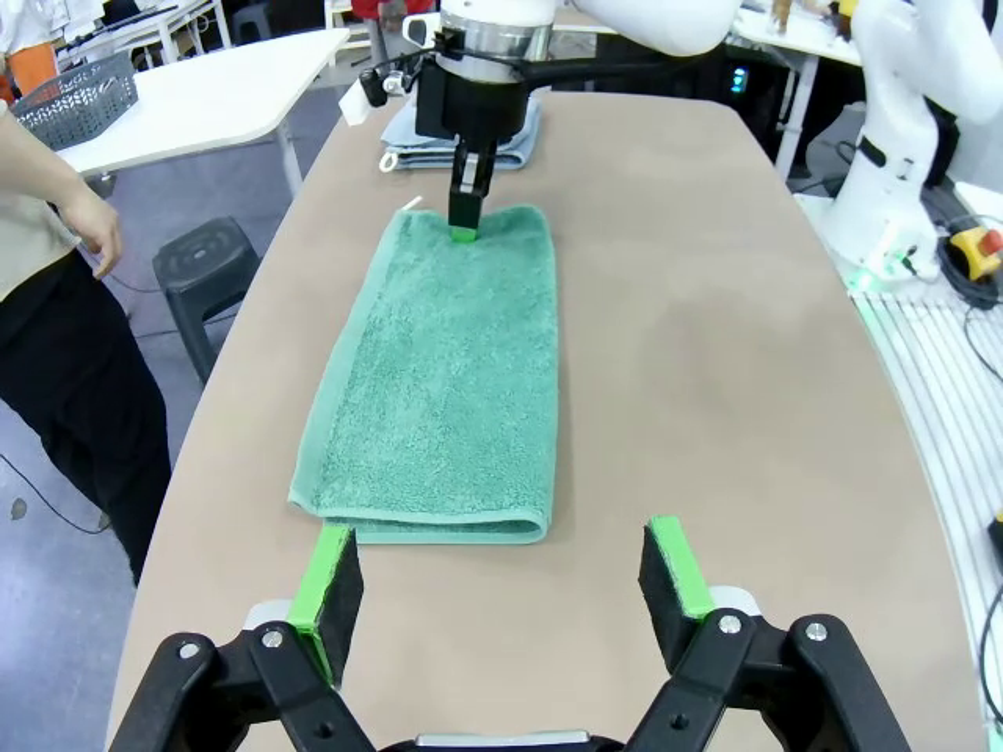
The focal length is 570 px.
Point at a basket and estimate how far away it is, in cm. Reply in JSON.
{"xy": [71, 97], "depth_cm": 88.0}
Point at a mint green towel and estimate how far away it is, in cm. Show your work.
Pixel: (447, 378)
Endpoints: (325, 372), (556, 375)
Size in pixels = sqrt((556 - 325)**2 + (375 - 372)**2) = 231 px
True size ~ 18.2 cm
Depth = focal length * true size / size in pixels = 570 * 18.2 / 231 = 44.9 cm
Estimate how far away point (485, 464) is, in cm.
38.6
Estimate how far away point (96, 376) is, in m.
0.691
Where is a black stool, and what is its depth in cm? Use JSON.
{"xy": [212, 259], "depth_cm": 131.2}
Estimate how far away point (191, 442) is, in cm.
40.8
